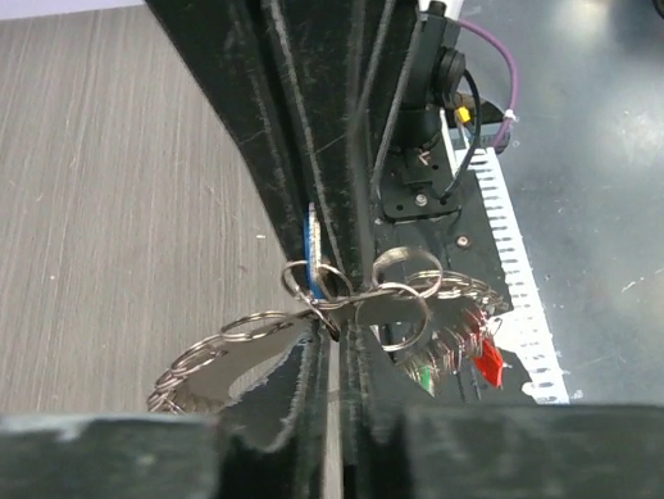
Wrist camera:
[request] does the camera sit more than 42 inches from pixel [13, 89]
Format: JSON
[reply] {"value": false}
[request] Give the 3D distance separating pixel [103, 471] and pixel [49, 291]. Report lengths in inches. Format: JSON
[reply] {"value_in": 19.3}
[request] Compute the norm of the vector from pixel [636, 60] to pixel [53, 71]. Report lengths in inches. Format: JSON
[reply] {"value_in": 25.5}
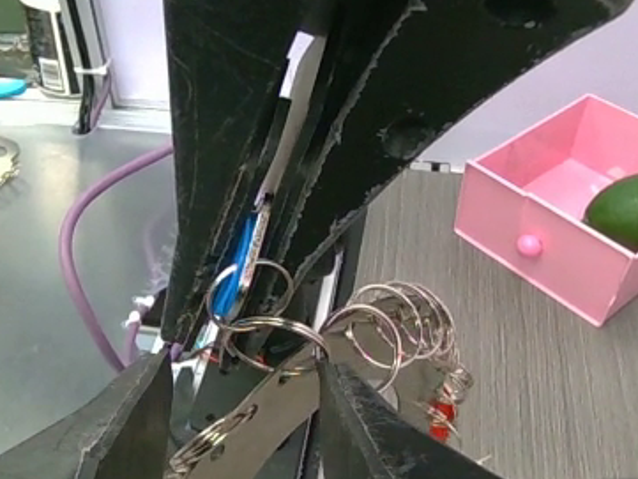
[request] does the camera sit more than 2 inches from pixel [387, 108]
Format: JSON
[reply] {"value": true}
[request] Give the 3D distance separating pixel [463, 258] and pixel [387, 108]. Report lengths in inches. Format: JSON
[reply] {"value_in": 20.1}
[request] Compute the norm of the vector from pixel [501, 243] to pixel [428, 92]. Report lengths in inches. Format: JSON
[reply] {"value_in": 19.9}
